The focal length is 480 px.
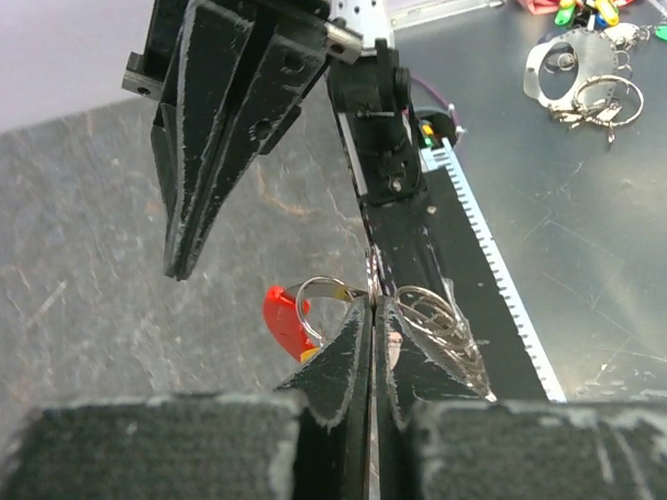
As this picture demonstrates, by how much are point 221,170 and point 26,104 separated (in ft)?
2.630

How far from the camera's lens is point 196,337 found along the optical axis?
521 mm

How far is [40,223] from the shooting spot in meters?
0.675

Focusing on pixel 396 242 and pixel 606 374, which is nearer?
pixel 606 374

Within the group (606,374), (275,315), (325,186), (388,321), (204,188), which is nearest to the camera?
(388,321)

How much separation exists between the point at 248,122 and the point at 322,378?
14.2 cm

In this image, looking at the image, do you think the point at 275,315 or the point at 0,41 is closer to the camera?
the point at 275,315

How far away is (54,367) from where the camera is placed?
1.769 ft

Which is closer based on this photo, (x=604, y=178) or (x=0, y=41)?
(x=604, y=178)

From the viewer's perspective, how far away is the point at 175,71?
21.1cm

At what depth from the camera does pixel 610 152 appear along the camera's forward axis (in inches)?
21.08

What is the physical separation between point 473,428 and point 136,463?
0.073 feet

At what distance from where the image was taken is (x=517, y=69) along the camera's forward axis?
2.135ft

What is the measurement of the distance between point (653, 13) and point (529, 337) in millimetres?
572

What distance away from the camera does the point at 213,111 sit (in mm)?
197

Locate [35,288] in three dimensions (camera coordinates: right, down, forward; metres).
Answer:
(-0.360, 0.047, 0.611)

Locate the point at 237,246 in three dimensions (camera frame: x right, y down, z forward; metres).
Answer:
(-0.112, -0.004, 0.579)

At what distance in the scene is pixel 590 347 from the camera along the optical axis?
41.6cm

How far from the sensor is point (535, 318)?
445 millimetres

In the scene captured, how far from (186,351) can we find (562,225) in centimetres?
42.3

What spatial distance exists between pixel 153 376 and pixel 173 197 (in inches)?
12.88

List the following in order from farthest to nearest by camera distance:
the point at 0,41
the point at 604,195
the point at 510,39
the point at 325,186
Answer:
the point at 0,41 → the point at 510,39 → the point at 325,186 → the point at 604,195

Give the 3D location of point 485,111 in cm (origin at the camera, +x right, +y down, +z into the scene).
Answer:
(20.3, -18.6, 61.8)
